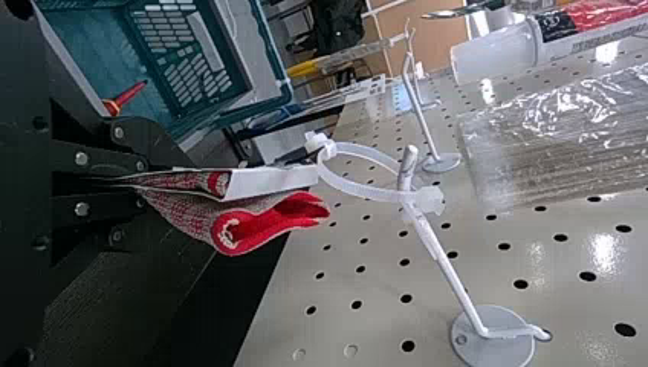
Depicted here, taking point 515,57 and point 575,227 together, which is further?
point 515,57

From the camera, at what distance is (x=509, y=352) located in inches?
5.68

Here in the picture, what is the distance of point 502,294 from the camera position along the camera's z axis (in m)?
0.17

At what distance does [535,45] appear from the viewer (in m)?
0.22

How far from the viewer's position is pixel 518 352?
0.468ft

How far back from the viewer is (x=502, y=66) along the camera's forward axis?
239 millimetres

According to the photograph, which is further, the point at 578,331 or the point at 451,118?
the point at 451,118

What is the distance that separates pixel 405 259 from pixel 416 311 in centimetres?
4.6

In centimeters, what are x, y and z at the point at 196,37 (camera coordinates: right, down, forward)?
(-21.1, -23.0, 52.5)

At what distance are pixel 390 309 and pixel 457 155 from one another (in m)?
0.16

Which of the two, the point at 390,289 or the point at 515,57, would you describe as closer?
the point at 390,289

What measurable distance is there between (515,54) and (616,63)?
232 mm

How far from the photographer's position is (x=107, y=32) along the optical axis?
1.592 ft

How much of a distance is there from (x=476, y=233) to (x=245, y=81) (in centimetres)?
44.8

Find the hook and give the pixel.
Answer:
[453, 279]

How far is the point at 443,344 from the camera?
16.2 cm

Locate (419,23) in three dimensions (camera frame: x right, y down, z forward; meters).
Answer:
(0.911, -1.599, 3.334)

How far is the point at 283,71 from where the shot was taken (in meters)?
0.37
